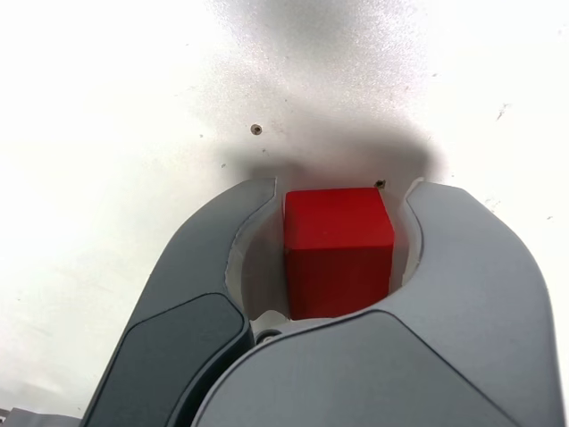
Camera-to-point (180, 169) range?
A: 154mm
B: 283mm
A
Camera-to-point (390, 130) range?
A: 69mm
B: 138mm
B
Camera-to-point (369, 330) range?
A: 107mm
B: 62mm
B
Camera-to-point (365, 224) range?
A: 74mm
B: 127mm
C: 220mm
B
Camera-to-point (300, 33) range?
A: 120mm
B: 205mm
A
